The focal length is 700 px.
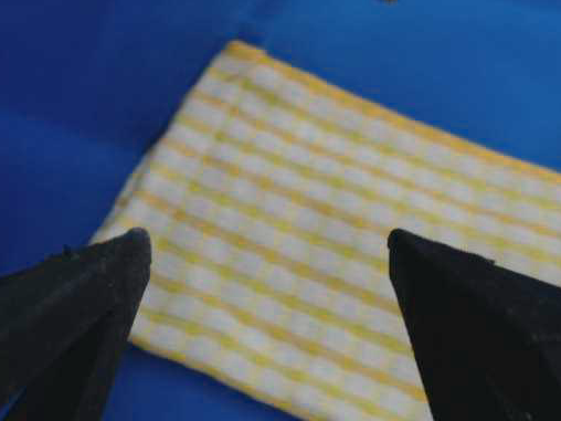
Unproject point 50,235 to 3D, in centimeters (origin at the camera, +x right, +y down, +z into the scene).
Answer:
(-9.0, 1.0, 27.3)

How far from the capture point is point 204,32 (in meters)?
0.322

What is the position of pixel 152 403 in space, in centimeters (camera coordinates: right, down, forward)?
(-4.5, 6.8, 24.4)

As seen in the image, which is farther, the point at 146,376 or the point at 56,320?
the point at 146,376

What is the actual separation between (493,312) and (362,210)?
18.4cm

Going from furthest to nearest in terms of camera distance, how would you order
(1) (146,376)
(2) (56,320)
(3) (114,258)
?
(1) (146,376), (3) (114,258), (2) (56,320)

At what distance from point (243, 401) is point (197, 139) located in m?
0.109

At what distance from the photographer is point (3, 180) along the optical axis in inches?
11.18

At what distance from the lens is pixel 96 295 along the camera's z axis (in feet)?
0.372

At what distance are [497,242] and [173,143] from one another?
13.6 centimetres

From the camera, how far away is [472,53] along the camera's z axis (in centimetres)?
31.9

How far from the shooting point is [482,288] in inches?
4.15

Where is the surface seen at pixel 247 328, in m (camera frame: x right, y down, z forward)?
(-0.012, 0.043, 0.257)

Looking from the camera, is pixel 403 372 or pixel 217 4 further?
pixel 217 4

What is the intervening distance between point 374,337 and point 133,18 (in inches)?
7.22

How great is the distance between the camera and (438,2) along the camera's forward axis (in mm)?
333

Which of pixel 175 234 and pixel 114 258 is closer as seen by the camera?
pixel 114 258

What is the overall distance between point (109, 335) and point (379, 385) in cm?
14.3

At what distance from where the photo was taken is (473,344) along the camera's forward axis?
0.106 m

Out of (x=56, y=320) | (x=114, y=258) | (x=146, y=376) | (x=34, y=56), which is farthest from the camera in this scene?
(x=34, y=56)

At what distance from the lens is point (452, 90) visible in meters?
0.310

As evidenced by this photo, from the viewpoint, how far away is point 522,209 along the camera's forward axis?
11.09 inches
